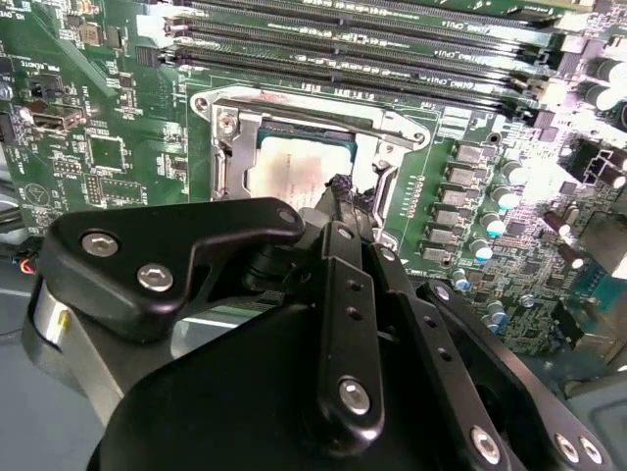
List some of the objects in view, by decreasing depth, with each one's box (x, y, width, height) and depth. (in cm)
silver cylindrical capacitor: [487, 301, 20, 24]; 20.5 cm
silver cylindrical capacitor: [452, 269, 18, 21]; 19.5 cm
silver cylindrical capacitor: [470, 238, 23, 25]; 18.5 cm
silver cylindrical capacitor: [557, 243, 27, 27]; 18.4 cm
silver cylindrical capacitor: [481, 213, 25, 24]; 17.8 cm
silver cylindrical capacitor: [544, 211, 27, 25]; 17.8 cm
silver cylindrical capacitor: [491, 185, 29, 25]; 17.1 cm
green motherboard: [0, 0, 627, 355]; 16.6 cm
silver cylindrical capacitor: [501, 160, 28, 25]; 16.4 cm
silver cylindrical capacitor: [598, 165, 29, 24]; 16.0 cm
black RAM slot: [174, 47, 331, 65]; 15.2 cm
silver cylindrical capacitor: [585, 84, 37, 27]; 14.8 cm

